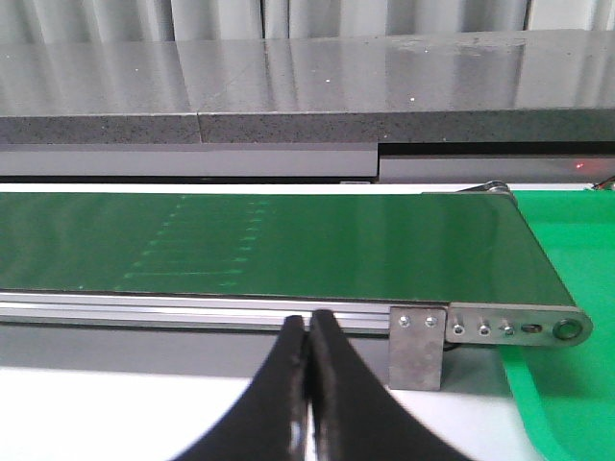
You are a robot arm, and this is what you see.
How far forward until the jaws are level with the green conveyor belt @ (430, 247)? A rough figure will do.
0.22 m
My fingers vs the green conveyor belt @ (430, 247): how far apart, left to right? A rough figure will do.
Right by 0.09 m
I need to center on the green tray @ (562, 386). Shift left or right?
Right
Would a 0.1 m advance of the TCP along its approach vector fall short of the green tray @ (562, 386)?
Yep
